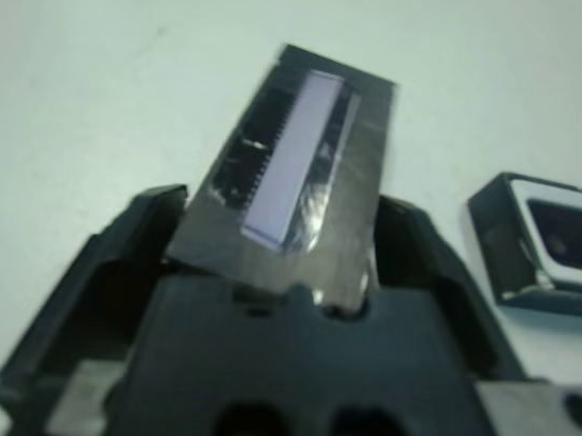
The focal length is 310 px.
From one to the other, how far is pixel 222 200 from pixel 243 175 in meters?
0.011

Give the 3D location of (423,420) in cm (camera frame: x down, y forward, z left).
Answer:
(2.7, 4.1, -1.8)

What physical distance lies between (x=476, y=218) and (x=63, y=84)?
19.0cm

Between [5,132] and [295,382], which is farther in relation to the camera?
[5,132]

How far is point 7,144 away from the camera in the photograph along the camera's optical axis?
0.390 ft

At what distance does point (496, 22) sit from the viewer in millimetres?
247

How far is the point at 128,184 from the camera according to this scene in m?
0.121

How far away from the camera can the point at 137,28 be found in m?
0.164

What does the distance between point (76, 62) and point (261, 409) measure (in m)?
0.174

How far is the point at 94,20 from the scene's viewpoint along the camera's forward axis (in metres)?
0.160

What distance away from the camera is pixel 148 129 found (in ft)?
0.445

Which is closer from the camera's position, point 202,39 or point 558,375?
point 558,375

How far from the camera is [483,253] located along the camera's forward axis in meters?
0.131

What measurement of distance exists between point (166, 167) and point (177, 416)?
0.108m

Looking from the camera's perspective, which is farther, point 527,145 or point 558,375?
point 527,145

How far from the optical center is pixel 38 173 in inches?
4.56

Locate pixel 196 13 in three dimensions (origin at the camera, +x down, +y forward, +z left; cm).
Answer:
(-11.7, 17.9, 5.4)

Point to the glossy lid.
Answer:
(294, 150)
